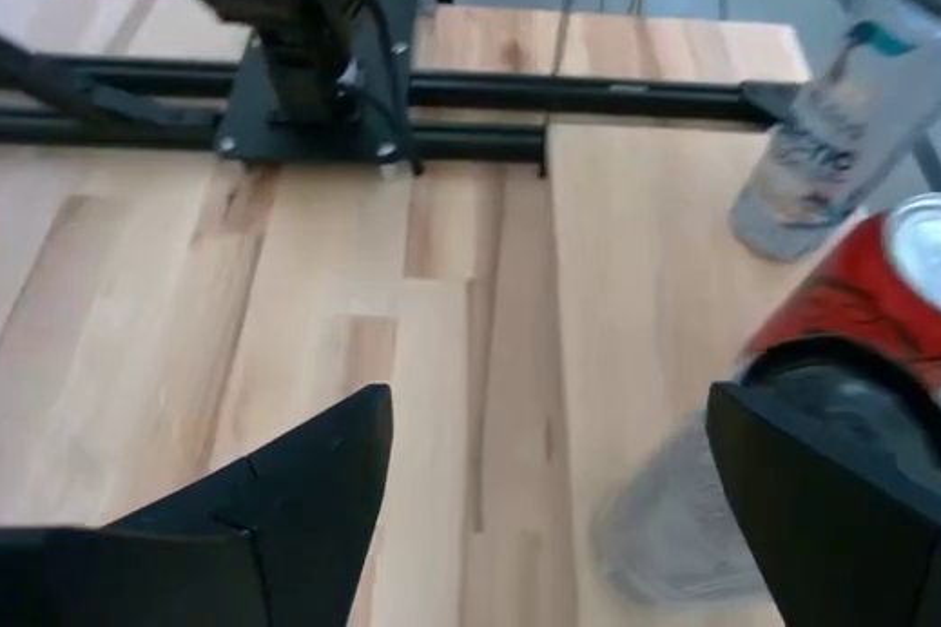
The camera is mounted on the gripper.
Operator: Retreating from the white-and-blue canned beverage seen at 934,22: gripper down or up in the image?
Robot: down
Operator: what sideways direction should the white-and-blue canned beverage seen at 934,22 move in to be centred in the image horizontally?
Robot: left
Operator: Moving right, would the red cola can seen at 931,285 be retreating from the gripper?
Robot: yes
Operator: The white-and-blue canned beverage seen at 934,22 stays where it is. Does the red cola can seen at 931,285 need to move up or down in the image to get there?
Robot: up
